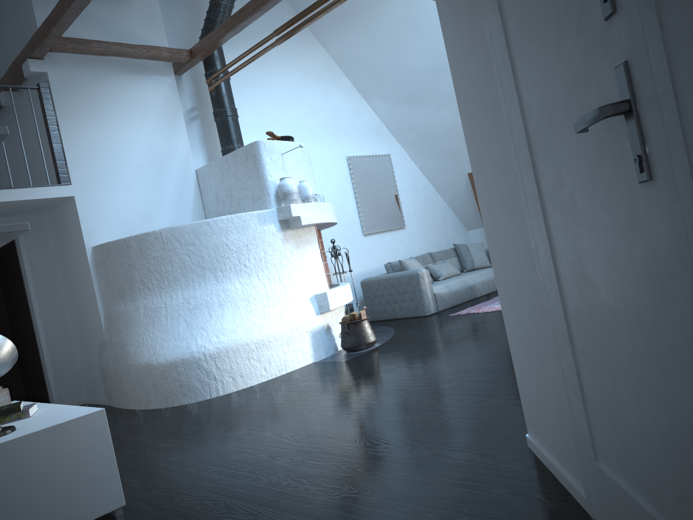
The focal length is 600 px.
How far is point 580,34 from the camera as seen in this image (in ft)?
4.06

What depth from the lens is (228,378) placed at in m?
5.34

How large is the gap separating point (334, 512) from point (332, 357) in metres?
3.77

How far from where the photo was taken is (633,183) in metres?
1.14

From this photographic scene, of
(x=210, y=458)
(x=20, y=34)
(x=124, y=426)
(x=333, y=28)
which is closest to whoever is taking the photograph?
(x=210, y=458)

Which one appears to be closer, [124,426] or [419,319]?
[124,426]

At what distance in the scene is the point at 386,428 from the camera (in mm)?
3278

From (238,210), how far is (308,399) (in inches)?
107

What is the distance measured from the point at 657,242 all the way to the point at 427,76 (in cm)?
794

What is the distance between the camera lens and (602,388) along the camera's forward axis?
156 cm

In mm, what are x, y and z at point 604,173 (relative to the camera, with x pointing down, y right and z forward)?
(-182, 544, 1267)

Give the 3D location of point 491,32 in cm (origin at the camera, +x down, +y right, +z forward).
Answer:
(-70, 45, 184)

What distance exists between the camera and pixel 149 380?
5340mm

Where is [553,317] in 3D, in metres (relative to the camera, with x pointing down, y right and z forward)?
(0.18, 0.63, 1.84)

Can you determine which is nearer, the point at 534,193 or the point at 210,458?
the point at 534,193

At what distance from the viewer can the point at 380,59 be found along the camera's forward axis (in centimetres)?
867

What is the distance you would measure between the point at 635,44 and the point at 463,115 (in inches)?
59.9

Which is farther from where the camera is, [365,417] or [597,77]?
[365,417]

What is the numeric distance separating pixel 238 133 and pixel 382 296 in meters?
2.87

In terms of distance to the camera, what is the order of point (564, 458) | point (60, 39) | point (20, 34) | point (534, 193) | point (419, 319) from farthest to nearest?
point (419, 319) > point (20, 34) > point (60, 39) > point (564, 458) > point (534, 193)

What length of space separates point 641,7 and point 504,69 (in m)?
0.84

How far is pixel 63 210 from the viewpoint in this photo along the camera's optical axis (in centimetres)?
616

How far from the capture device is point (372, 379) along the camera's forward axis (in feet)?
15.1
